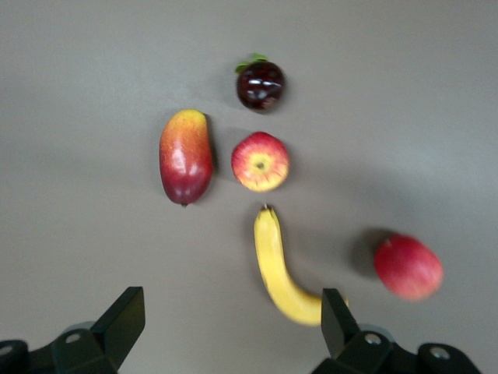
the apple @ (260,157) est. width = 0.069 m
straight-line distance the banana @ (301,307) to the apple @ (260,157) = 0.217 m
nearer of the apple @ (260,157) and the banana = the apple
